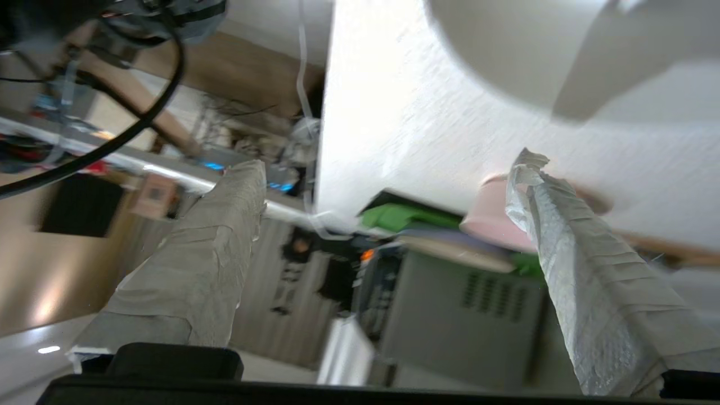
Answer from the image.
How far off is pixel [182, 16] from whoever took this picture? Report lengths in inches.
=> About 9.7 inches.
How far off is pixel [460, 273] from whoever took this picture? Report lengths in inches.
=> About 34.9 inches.
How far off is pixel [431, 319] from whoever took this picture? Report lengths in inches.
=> About 33.7 inches.
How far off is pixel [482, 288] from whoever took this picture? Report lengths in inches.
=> About 34.8 inches.
